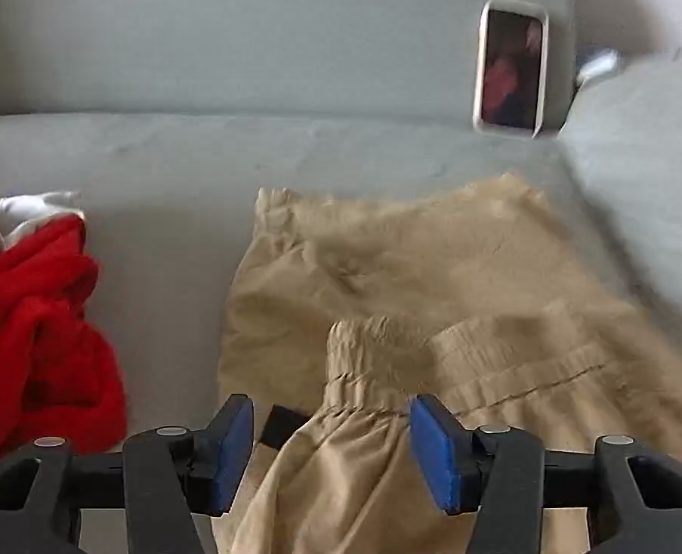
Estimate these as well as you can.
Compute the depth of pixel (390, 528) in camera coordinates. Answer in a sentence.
The distance between the lens and pixel (390, 528) is 7.3 inches.

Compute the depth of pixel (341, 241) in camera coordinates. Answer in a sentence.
The distance between the lens and pixel (341, 241) is 15.4 inches.

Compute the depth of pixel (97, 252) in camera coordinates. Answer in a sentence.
The distance between the lens and pixel (97, 252) is 15.4 inches.

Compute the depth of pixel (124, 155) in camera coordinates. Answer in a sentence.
The distance between the lens and pixel (124, 155) is 20.1 inches.

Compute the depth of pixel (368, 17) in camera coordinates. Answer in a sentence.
The distance between the lens and pixel (368, 17) is 24.5 inches.

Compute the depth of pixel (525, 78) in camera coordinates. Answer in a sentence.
The distance between the lens and pixel (525, 78) is 24.7 inches.

